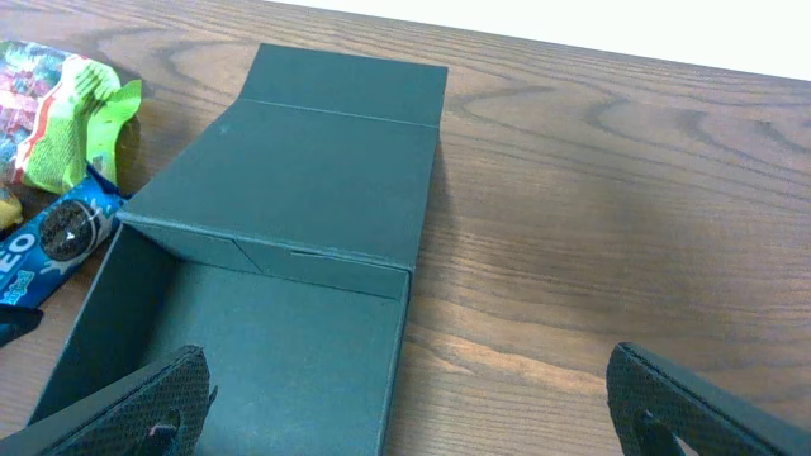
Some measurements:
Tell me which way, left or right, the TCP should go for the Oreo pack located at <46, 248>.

left

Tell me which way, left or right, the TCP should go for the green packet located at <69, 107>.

left

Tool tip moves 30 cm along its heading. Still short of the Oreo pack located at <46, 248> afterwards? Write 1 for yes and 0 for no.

0

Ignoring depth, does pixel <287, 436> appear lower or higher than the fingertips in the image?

lower

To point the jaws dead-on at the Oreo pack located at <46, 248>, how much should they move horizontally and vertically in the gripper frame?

left 26.6 cm, then down 7.1 cm

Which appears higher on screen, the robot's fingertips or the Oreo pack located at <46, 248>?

the Oreo pack located at <46, 248>

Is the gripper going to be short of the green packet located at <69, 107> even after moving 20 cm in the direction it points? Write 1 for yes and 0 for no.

1

